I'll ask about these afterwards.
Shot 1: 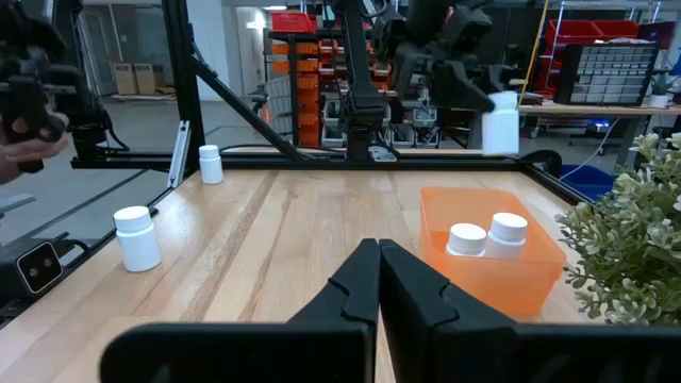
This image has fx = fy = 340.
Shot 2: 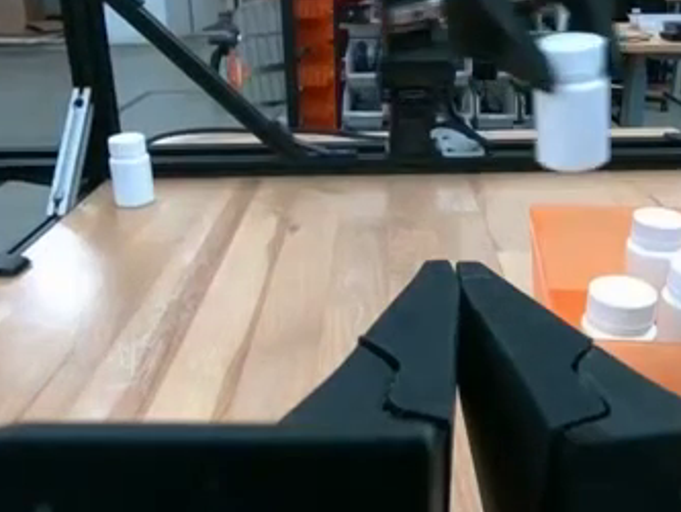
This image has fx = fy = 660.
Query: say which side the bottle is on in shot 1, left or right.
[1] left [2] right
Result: [1] left
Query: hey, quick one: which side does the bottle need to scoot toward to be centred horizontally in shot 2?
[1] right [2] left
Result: [1] right
